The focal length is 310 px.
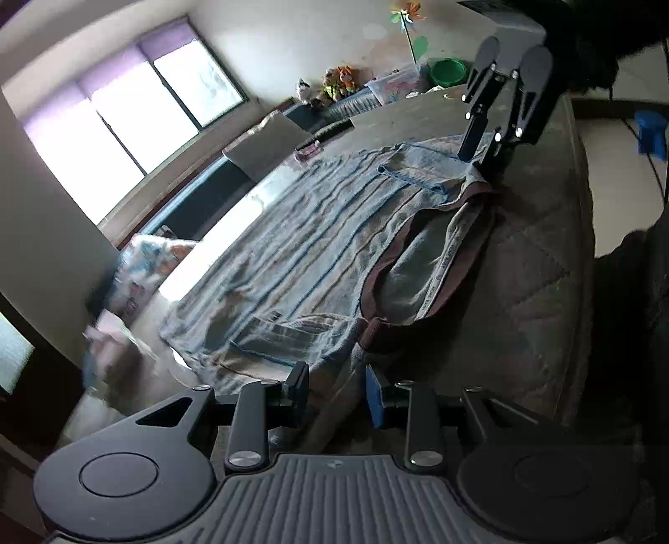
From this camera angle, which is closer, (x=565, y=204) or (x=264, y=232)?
(x=565, y=204)

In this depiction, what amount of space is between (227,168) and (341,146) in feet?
5.441

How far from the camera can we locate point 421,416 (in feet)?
0.277

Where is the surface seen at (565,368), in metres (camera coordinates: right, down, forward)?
(0.114, 0.037, 0.123)

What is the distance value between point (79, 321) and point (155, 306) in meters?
1.564

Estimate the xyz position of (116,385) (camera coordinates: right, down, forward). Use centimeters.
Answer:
(-35.8, 14.6, 39.6)

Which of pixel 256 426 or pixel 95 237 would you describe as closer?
pixel 256 426

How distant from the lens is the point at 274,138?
6.650ft

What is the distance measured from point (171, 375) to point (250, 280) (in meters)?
0.152

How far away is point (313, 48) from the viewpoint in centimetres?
195.3

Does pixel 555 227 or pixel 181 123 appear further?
pixel 181 123

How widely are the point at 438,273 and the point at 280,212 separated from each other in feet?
1.131

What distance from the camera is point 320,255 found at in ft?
1.053

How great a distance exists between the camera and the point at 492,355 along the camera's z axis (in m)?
0.152

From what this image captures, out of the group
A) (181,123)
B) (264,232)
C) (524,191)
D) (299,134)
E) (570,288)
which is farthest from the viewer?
(181,123)

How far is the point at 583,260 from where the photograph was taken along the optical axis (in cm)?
15.3

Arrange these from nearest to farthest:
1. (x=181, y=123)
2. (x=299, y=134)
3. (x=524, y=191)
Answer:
(x=524, y=191) → (x=299, y=134) → (x=181, y=123)

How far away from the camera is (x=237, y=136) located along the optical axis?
2642mm

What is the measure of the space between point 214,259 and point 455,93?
59.0 cm

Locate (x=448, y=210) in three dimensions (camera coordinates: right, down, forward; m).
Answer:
(0.092, -0.070, 0.243)

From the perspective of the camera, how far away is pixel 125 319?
130.2 centimetres

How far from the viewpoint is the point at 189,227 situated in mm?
1823

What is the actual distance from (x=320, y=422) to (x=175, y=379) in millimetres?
231
